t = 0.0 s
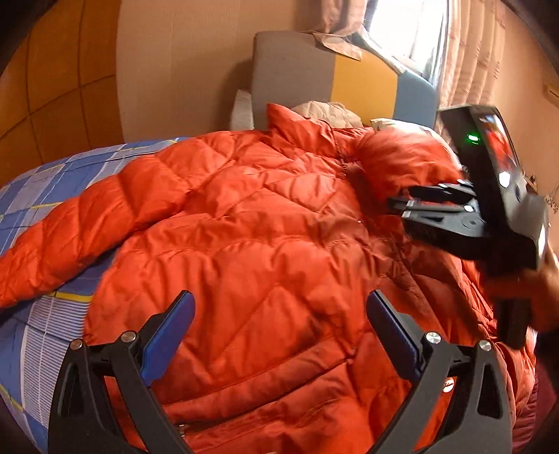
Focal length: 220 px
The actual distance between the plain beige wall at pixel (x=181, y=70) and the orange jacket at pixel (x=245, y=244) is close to 131.9 cm.
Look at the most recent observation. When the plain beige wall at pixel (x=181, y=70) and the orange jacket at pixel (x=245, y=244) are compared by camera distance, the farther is the plain beige wall.
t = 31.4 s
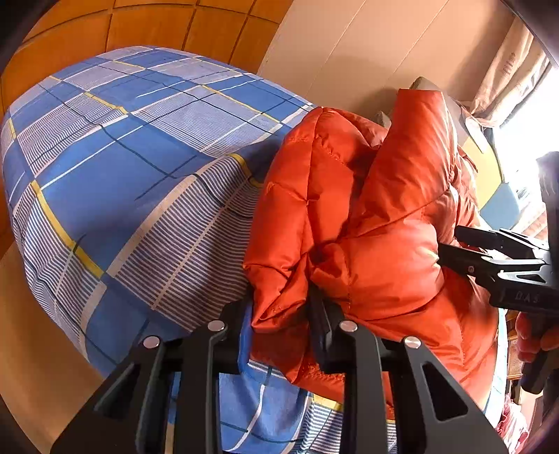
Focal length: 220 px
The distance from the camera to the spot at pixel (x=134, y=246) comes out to 12.1 cm.
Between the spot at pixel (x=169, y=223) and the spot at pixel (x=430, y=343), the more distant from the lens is the spot at pixel (x=169, y=223).
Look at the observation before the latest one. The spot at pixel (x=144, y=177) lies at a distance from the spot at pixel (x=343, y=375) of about 24.9 cm.
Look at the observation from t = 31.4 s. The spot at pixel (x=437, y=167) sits 11.0 cm from the camera.
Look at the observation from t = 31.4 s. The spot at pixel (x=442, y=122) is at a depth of 10.8 cm.
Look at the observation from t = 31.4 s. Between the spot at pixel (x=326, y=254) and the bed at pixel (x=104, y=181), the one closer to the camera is the spot at pixel (x=326, y=254).
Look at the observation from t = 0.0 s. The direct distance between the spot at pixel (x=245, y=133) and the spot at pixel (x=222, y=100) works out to 99.5 cm.
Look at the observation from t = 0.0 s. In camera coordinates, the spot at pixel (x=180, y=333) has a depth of 8.8 cm.
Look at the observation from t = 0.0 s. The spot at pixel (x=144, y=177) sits 19.1 cm from the camera.
